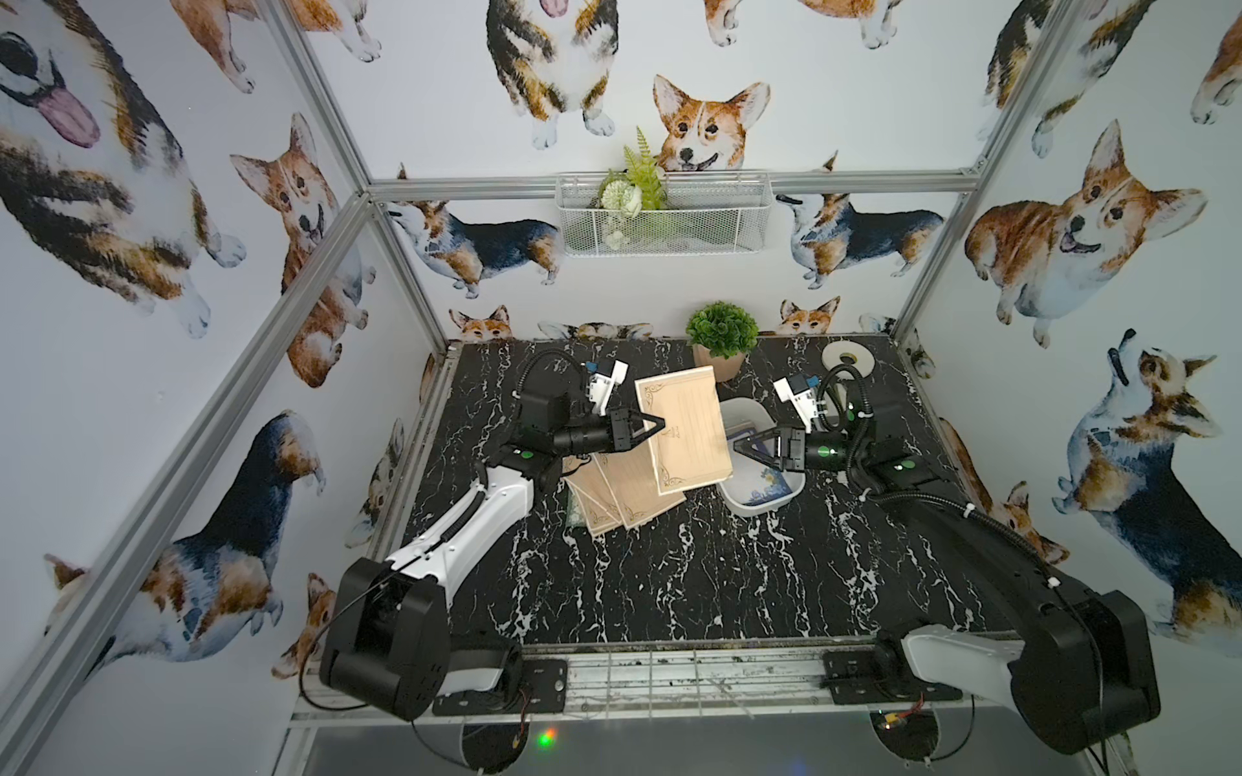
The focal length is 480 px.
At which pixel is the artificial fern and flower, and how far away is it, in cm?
(626, 193), 83.1 cm
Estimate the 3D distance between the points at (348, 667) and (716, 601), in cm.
57.4
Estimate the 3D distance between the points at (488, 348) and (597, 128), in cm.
60.4
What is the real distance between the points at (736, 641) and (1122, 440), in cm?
65.1
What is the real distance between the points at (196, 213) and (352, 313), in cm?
31.6
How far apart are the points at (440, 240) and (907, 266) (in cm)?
105.6
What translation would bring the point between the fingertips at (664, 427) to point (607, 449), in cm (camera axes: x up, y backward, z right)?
-2.7, 5.6, -8.5
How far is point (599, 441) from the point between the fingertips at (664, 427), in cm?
11.7
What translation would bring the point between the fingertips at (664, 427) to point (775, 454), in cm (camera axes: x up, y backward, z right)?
-3.1, 8.7, 15.4
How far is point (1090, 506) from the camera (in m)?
0.75
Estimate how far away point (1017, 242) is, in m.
0.89
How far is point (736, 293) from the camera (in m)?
1.17
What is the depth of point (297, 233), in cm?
76.3
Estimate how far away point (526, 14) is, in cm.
75.1
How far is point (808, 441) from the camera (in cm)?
69.2
